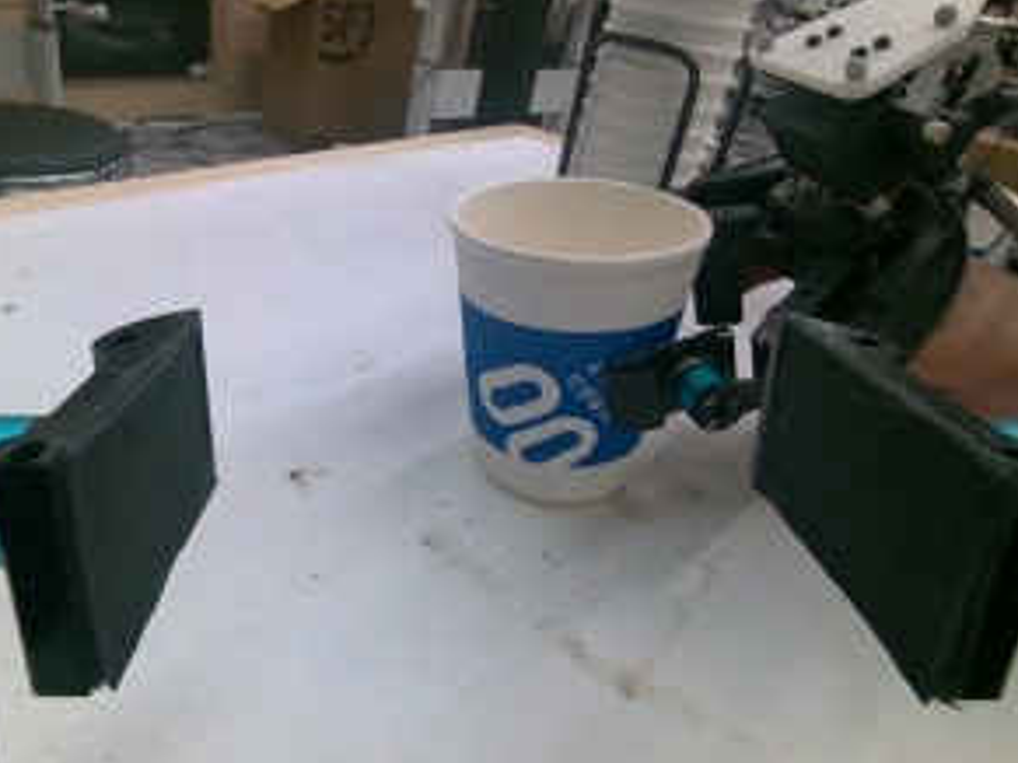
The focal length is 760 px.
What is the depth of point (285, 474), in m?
0.253
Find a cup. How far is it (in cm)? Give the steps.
Pixel: (624, 236)
Edge pixels: (580, 180), (580, 502)
Size in the image = 502 - 180 = 322 px
True size ≈ 11.3 cm
Depth = focal length × true size / size in the image = 760 × 11.3 / 322 = 26.7 cm
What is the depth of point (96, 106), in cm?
257.9
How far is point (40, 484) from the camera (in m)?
0.064
